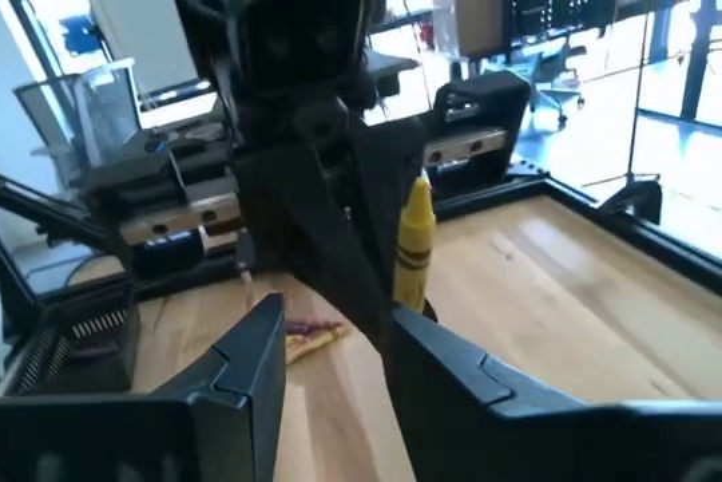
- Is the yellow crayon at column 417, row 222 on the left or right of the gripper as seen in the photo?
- right
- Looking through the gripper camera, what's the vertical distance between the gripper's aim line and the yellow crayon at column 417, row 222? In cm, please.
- up: 2.4 centimetres
